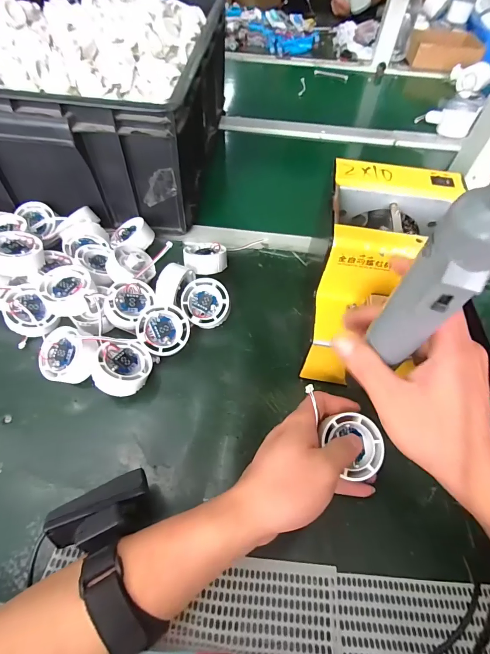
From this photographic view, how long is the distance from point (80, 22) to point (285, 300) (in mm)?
507

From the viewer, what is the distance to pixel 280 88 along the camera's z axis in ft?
2.892

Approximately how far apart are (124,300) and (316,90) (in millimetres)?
854

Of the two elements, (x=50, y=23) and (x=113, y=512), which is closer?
(x=113, y=512)

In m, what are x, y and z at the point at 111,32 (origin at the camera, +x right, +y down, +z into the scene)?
(-0.188, -0.415, 0.475)

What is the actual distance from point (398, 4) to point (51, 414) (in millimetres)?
1053

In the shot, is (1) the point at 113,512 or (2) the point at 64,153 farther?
(2) the point at 64,153

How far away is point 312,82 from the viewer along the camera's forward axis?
34.70 inches

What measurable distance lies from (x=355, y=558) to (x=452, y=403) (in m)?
0.167

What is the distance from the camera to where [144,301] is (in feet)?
1.271

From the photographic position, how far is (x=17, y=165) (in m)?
0.414

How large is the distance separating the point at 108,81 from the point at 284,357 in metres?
0.448

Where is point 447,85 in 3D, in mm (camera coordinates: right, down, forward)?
(505, -602, 839)

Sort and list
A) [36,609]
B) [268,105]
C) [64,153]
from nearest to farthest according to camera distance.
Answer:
[36,609]
[64,153]
[268,105]

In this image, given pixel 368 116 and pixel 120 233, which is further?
pixel 368 116

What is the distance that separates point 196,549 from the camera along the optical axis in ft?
0.698

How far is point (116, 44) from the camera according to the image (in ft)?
1.537

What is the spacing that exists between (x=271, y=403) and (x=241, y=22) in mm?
1147

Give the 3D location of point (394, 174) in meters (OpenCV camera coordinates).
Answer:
(0.144, -0.146, 0.322)

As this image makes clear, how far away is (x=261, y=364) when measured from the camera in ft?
1.200

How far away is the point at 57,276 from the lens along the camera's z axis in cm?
37.1

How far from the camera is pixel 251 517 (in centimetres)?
21.9

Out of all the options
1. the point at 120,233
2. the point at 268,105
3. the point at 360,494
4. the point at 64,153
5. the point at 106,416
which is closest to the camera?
the point at 360,494
